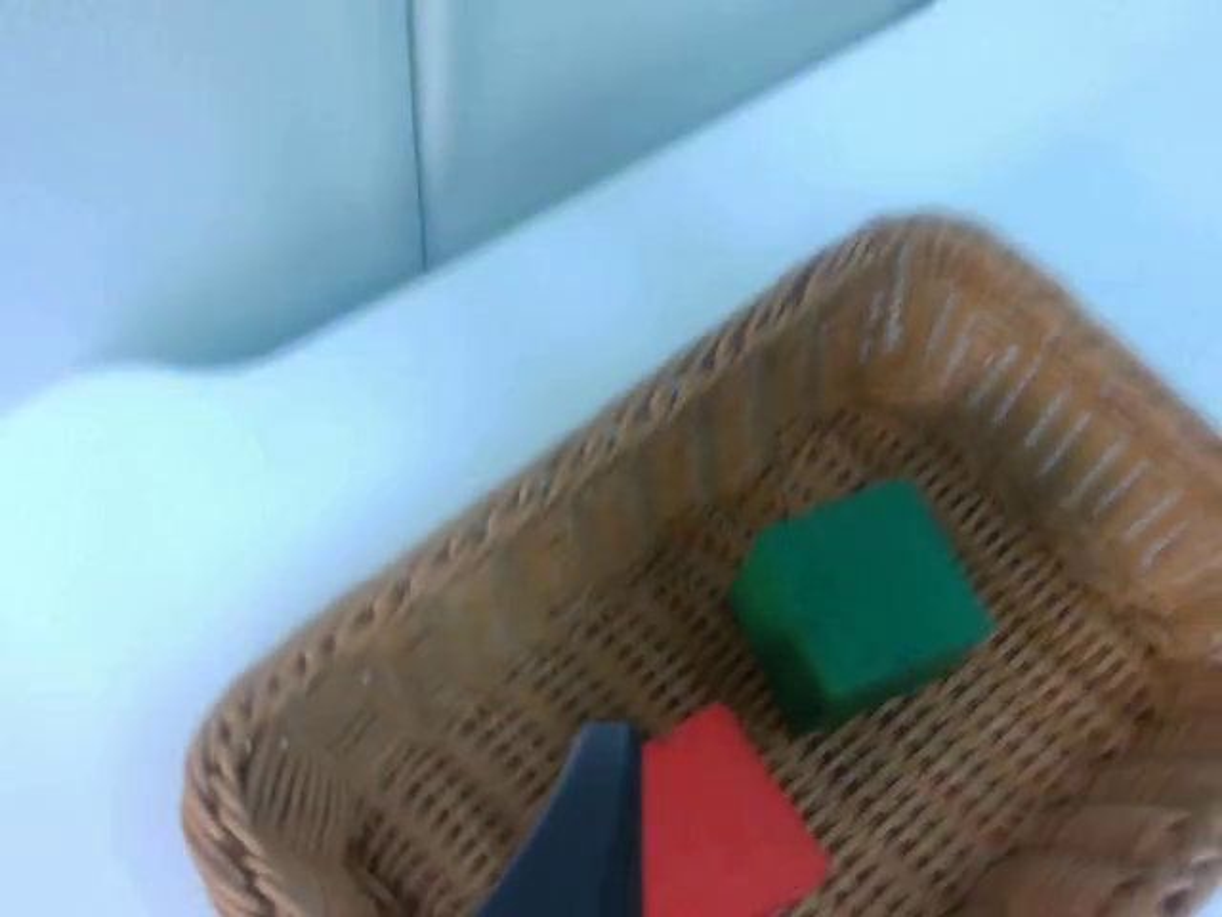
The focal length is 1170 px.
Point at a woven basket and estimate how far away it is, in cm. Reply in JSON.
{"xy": [371, 772], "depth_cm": 32.5}
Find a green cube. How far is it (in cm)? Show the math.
Location: (854, 600)
Endpoints: (754, 650), (953, 556)
Size in the image = √((953 - 754)² + (650 - 556)²) = 220 px
Physical size ≈ 6.3 cm
Distance from the camera = focal length × physical size / size in the image = 1170 × 6.3 / 220 = 33.5 cm
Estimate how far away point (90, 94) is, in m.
0.31
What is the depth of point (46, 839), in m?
0.33
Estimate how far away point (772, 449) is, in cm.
38.5
